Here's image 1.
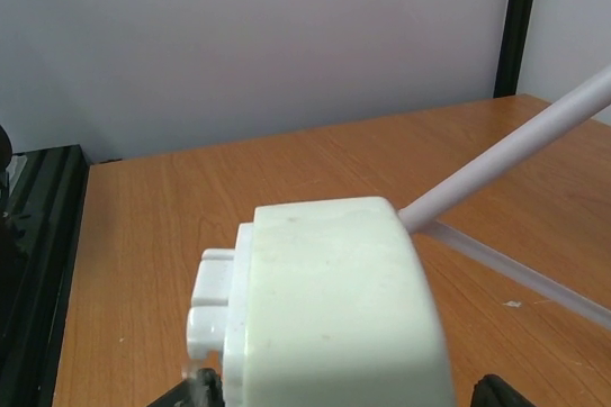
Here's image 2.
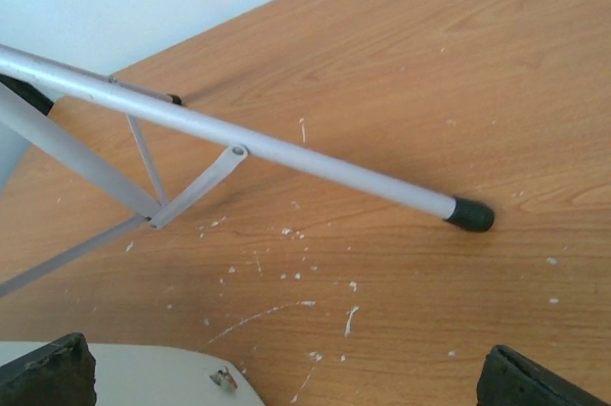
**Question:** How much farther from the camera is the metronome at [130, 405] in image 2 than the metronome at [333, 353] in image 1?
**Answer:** 4.7 inches

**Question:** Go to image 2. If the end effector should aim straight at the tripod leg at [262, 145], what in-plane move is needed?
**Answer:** 0.6 inches to the left, then 0.3 inches up

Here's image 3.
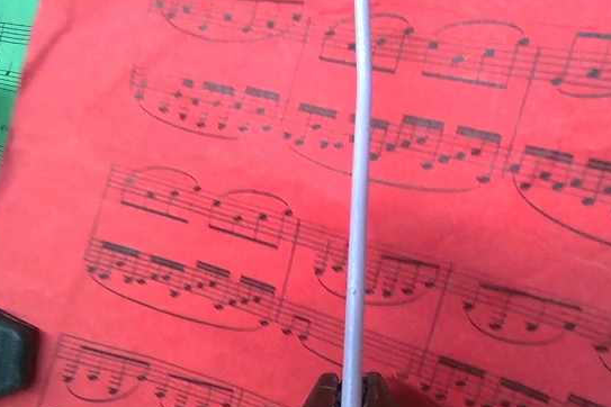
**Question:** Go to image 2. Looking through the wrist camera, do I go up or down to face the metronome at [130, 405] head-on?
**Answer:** Down

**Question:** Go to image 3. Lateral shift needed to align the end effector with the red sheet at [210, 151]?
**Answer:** 1.6 inches to the left

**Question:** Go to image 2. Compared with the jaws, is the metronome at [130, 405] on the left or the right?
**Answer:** Left

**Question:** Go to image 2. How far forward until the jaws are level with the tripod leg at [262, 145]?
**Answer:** 5.6 inches

